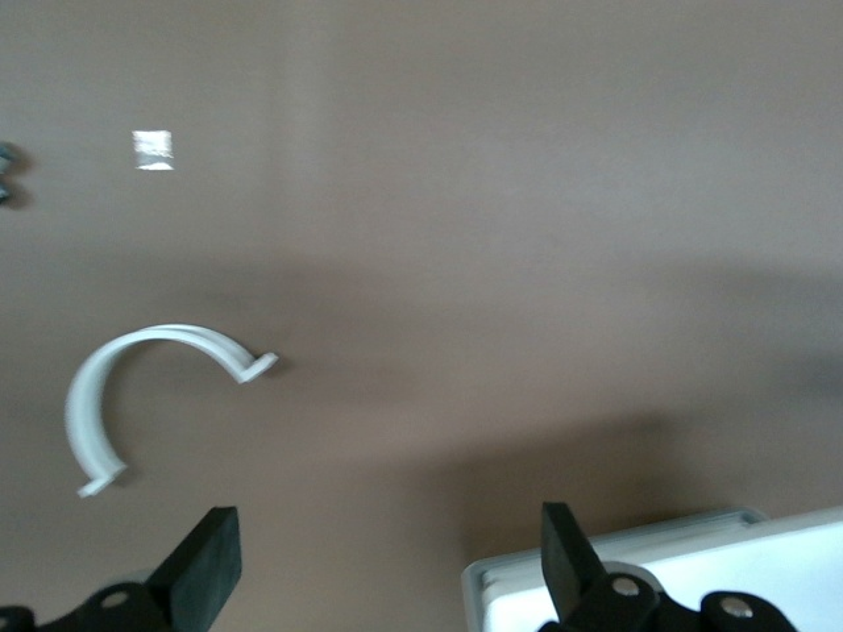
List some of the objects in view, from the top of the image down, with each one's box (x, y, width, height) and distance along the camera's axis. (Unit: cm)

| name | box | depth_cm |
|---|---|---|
| small silver square | [133, 130, 41, 41] | 40.4 |
| white curved plastic piece | [66, 324, 212, 174] | 43.2 |

